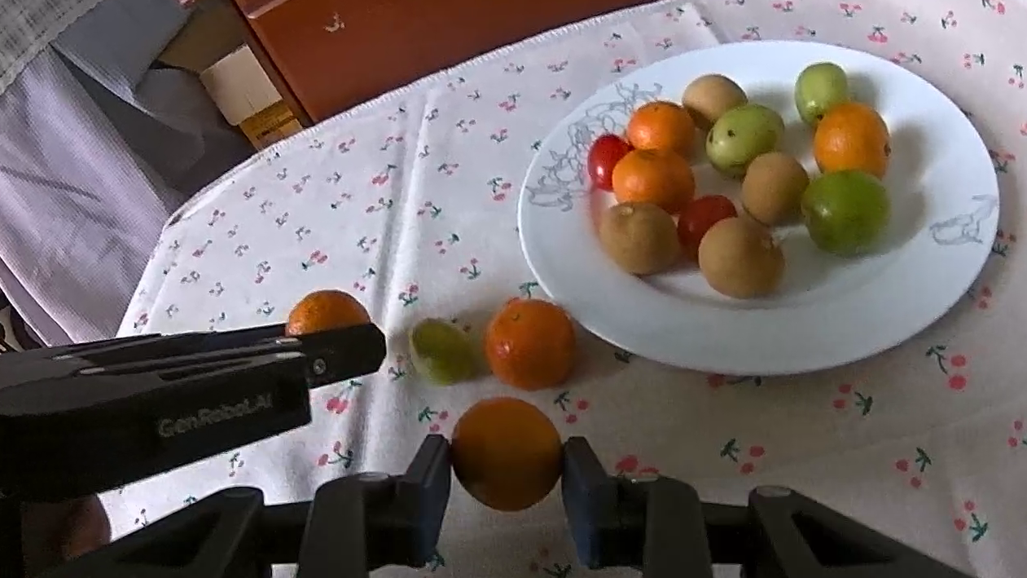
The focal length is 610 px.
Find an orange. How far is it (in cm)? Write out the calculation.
Position in the image: (503, 442)
Edge pixels: (506, 397), (506, 511)
Size in the image = 511 − 397 = 114 px
True size ≈ 2.6 cm
Distance = focal length × true size ÷ size in the image = 610 × 2.6 ÷ 114 = 13.9 cm
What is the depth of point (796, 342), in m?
0.176
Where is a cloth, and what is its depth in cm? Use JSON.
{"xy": [997, 442], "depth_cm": 13.3}
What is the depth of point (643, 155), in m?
0.230
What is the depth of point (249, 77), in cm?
54.4
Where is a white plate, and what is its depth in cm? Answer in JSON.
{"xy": [834, 313], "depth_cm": 17.8}
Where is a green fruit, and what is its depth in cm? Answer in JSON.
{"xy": [843, 206], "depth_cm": 18.1}
